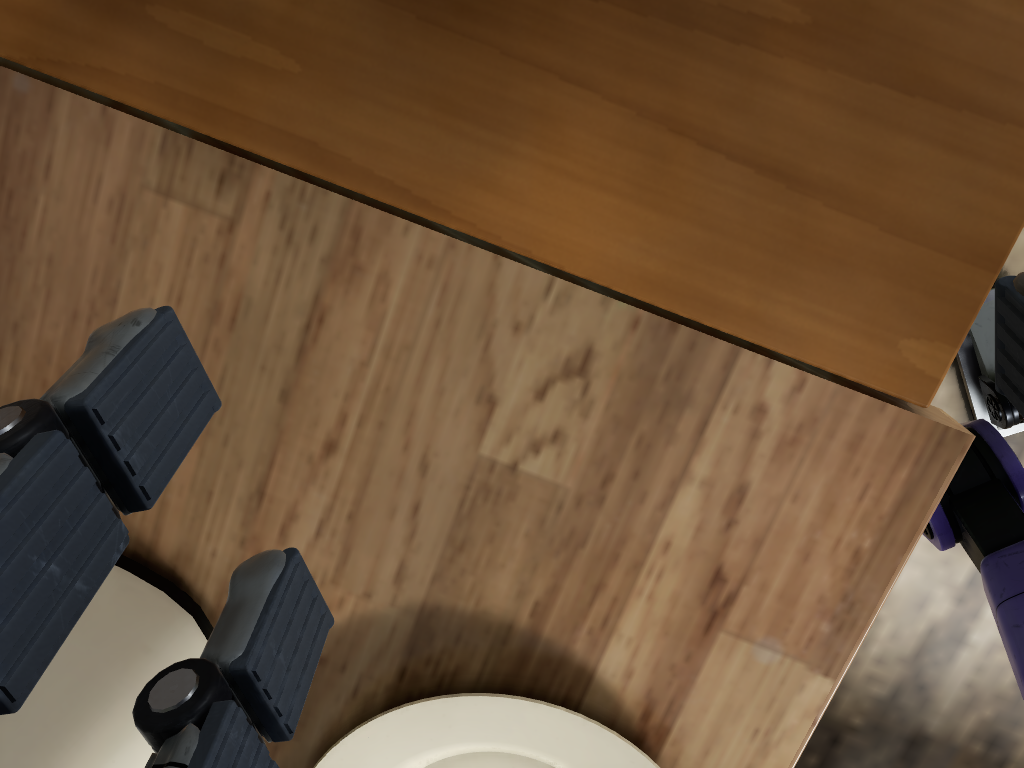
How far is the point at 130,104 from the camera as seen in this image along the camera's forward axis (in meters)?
0.36

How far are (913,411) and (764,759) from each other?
17.2cm

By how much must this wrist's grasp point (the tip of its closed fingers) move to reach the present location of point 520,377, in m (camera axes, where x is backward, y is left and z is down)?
(-0.217, 0.012, -0.008)

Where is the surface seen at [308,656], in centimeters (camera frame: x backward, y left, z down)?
(-17.0, 3.9, 5.2)

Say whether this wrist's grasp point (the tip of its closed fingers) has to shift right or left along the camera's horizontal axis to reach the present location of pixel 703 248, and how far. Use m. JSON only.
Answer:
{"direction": "right", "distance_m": 0.060}

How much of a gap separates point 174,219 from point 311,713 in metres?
0.23

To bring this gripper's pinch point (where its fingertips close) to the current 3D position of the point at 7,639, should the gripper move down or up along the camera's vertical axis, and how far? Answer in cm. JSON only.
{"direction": "down", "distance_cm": 2.4}

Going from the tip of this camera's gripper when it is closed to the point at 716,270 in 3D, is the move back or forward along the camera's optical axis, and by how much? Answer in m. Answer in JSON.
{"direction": "forward", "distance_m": 0.198}

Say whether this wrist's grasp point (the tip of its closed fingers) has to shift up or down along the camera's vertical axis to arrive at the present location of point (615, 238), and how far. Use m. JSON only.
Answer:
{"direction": "up", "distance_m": 0.062}

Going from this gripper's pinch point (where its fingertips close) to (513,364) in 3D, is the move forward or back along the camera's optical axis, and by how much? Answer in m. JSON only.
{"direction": "forward", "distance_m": 0.216}

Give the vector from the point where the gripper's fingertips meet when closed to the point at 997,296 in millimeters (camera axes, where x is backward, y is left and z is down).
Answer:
(18, -59, -18)

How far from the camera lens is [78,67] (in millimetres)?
357

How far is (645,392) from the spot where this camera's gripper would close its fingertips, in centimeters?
21.7

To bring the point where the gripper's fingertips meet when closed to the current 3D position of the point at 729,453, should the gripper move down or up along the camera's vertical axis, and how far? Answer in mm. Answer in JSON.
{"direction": "down", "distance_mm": 24}

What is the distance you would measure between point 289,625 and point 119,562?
271mm

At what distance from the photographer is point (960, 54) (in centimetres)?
32.2

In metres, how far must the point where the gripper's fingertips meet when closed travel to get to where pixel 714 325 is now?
0.22

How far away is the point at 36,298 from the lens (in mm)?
384

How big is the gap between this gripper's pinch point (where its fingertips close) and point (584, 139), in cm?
21.5

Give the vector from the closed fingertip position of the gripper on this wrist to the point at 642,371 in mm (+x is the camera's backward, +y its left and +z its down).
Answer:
(-211, -38, -10)
